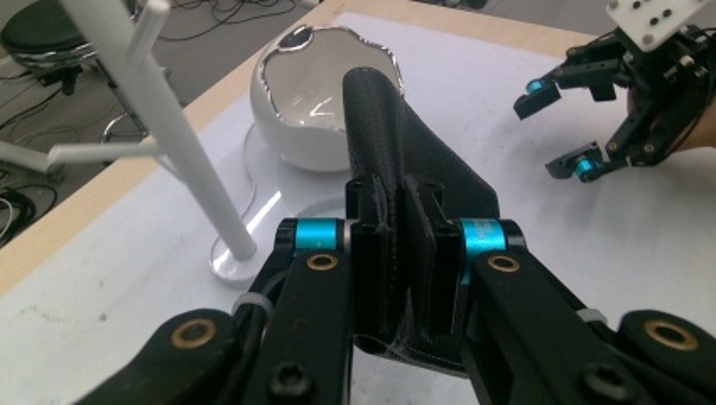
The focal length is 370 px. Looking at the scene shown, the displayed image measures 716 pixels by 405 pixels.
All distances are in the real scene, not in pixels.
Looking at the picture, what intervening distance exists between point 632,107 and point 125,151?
0.359m

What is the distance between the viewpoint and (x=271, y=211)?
0.323 meters

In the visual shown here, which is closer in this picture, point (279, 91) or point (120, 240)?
point (279, 91)

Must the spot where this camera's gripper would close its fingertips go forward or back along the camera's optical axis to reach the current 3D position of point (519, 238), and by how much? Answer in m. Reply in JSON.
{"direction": "back", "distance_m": 0.029}

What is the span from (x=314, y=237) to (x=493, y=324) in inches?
1.71

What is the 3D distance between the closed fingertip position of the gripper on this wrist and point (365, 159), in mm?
28

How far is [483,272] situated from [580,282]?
0.263 metres

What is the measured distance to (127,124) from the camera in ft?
4.235

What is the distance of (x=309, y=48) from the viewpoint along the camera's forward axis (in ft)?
1.032

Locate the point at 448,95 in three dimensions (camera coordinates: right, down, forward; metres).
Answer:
(0.106, -0.127, 0.433)

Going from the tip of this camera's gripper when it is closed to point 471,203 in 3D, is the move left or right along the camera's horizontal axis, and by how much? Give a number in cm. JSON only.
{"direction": "right", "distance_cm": 3.1}

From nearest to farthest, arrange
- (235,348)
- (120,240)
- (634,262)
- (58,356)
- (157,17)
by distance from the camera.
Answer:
(235,348), (157,17), (58,356), (634,262), (120,240)

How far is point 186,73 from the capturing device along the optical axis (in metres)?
1.642

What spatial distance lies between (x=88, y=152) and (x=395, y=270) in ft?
0.532

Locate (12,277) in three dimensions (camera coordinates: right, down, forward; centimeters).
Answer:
(-30.7, 6.6, 32.3)

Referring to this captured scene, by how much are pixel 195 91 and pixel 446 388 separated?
5.307ft

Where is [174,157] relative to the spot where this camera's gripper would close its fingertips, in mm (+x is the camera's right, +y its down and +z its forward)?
(-115, -28, 97)

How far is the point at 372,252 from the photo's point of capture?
84 mm

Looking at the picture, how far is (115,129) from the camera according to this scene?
1282 millimetres

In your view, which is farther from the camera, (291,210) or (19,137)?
(19,137)

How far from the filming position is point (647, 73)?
10.69 inches

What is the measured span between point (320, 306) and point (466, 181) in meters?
0.093

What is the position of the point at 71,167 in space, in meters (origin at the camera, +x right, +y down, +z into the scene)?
(-1.035, -0.126, 1.312)

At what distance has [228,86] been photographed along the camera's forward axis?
0.496 metres

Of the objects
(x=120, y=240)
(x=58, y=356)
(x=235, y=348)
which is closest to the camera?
(x=235, y=348)

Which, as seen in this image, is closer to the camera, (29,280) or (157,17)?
(157,17)

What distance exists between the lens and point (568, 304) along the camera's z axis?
0.198 ft
